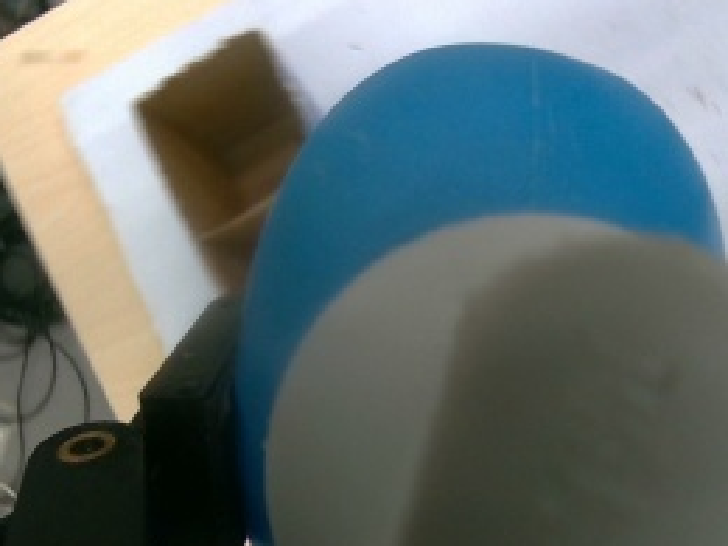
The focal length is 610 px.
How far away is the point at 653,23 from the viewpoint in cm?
50.9

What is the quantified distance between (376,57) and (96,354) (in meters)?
0.384

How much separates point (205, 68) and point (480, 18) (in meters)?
0.251

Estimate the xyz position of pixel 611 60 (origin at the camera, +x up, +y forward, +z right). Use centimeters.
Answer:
(18.1, 51.4, 21.1)

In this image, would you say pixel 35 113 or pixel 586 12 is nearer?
pixel 586 12

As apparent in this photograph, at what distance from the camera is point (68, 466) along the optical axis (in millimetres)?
69

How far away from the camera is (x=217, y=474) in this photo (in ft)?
0.256

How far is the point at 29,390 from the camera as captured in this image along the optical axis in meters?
1.392

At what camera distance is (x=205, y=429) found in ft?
0.251

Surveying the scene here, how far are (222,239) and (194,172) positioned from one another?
0.292ft

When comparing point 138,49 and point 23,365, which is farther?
point 23,365

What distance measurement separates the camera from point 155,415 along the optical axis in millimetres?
77

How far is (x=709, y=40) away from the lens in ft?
1.651

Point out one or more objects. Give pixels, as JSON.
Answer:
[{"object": "bottle", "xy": [474, 163]}]

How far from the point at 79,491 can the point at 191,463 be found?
0.048ft

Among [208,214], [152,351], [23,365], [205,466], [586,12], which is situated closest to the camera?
[205,466]

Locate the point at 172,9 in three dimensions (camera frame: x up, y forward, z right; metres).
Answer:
(0.243, 0.572, -0.177)

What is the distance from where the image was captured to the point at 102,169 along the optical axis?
576 millimetres
